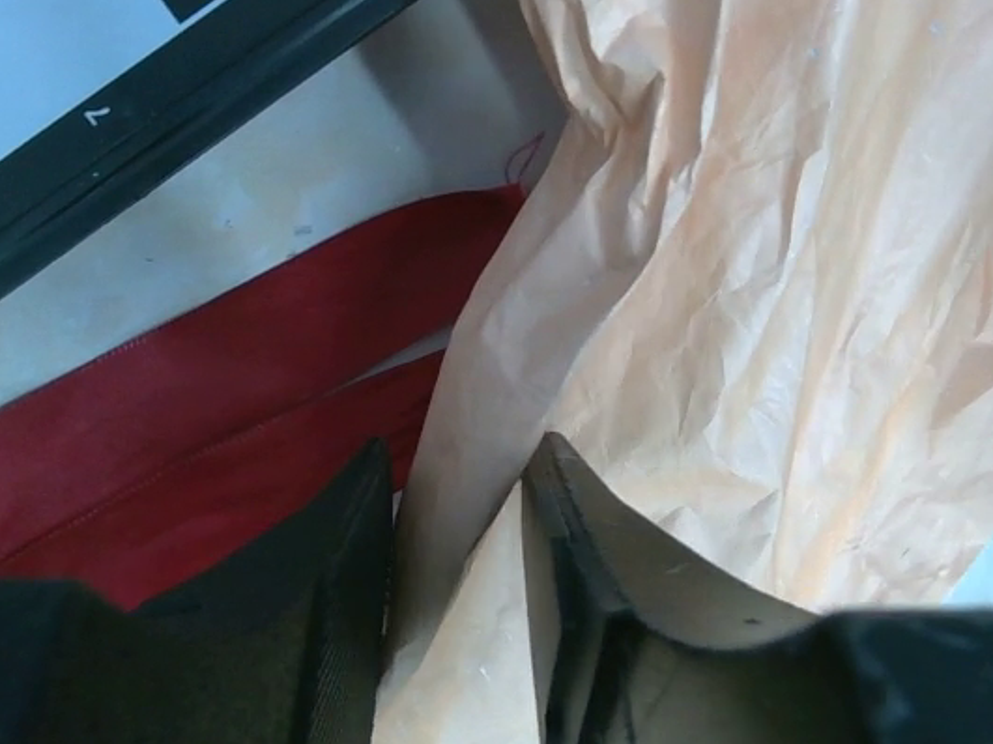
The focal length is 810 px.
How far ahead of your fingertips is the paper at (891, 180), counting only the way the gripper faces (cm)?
4.1
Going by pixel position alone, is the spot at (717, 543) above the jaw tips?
no
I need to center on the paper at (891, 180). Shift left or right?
right
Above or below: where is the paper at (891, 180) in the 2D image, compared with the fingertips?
above
